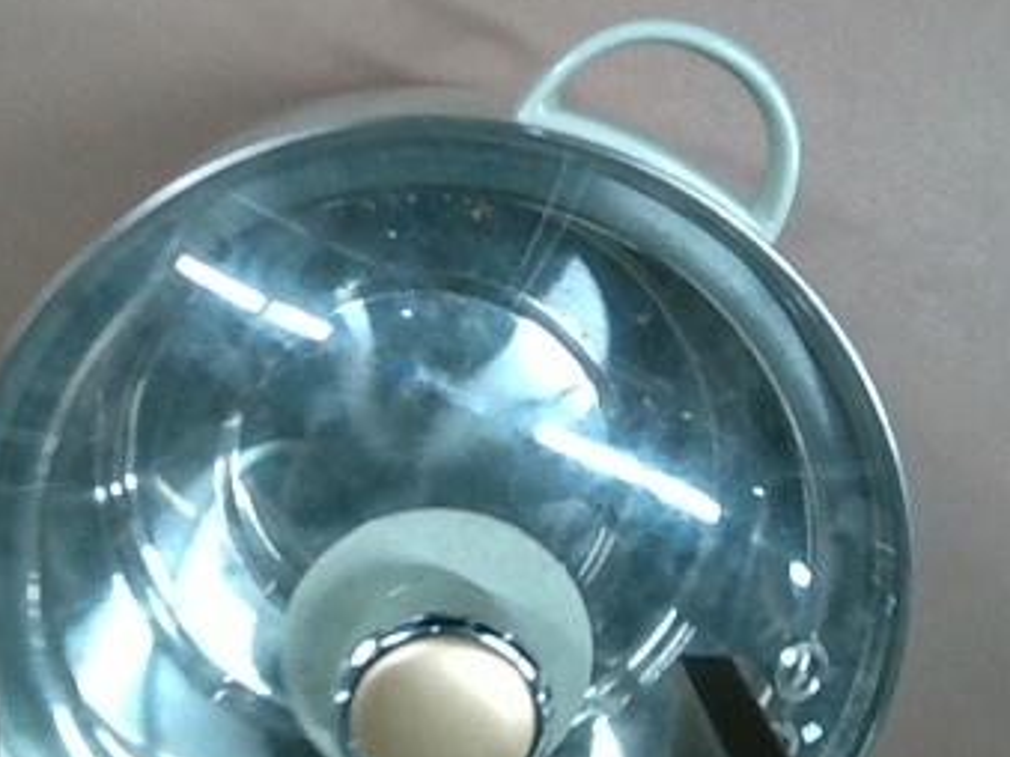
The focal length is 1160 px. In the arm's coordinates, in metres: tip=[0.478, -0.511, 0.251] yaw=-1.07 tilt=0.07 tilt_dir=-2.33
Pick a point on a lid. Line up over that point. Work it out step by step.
Lid: at (344, 332)
Going straight down, the gripper lands at: (365, 341)
Offset right in the picture: about -0.004 m
Offset up in the picture: about 0.020 m
Picture right, in the arm's axes = (cos(yaw), sin(yaw)) = (cos(-1.07), sin(-1.07)) = (0.480, -0.877)
Picture up, in the arm's axes = (-sin(yaw), cos(yaw)) = (0.877, 0.480)
Move = offset right * picture right + offset up * picture up = -0.004 * (0.480, -0.877) + 0.020 * (0.877, 0.480) = (0.016, 0.013) m
Target = tip + move = (0.478, -0.511) + (0.016, 0.013) = (0.494, -0.498) m
Distance to move = sqrt(0.016^2 + 0.013^2) = 0.021 m
Already lined up (within 0.02 m)? 0.021 >= 0.02, so no
